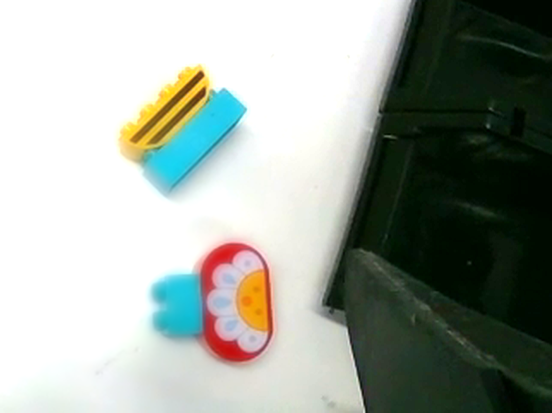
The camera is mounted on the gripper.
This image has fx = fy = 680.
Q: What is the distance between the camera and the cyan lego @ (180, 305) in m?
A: 0.355
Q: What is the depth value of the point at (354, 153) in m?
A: 0.431
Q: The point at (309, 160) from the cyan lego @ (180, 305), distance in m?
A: 0.127
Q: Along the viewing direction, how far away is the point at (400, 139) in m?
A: 0.398
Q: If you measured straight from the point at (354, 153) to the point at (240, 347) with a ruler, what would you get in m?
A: 0.145
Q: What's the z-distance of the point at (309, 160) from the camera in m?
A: 0.422
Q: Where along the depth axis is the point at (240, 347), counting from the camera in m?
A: 0.361
